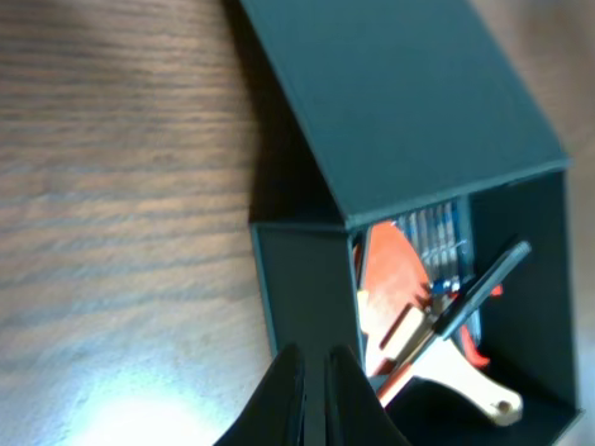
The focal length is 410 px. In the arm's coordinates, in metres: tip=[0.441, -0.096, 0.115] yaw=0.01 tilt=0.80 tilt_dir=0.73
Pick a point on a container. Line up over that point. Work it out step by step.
Container: pixel (289, 288)
Where the gripper would land: (151, 295)
Gap right in the image ≈ 0.059 m
Gap up in the image ≈ 0.002 m
Image right, in the arm's axes = (cos(yaw), sin(yaw)) = (cos(0.01), sin(0.01)) = (1.000, 0.010)
Image up, in the arm's axes = (-sin(yaw), cos(yaw)) = (-0.010, 1.000)
Move = gap right · image right + gap up · image up = 0.059 · (1.000, 0.010) + 0.002 · (-0.010, 1.000) = (0.059, 0.003) m
Goal = tip + move = (0.441, -0.096) + (0.059, 0.003) = (0.500, -0.093) m
Length of the move = √(0.059² + 0.003²) = 0.059 m
Lined up already (within 0.02 m)? 0.059 ≥ 0.02, so no
